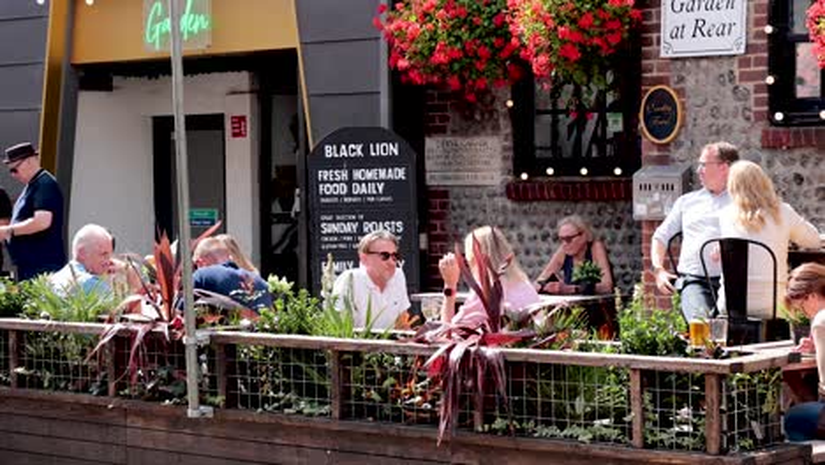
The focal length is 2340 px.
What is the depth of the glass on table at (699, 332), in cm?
791.2
